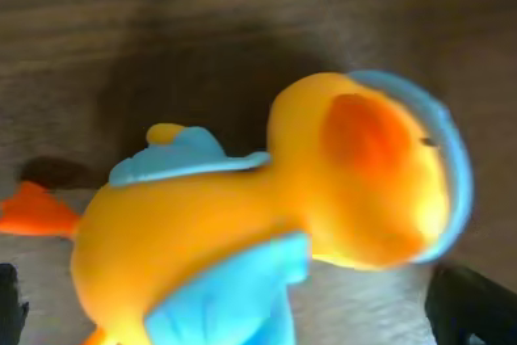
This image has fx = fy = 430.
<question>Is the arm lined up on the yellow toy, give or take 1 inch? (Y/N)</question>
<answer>Y</answer>
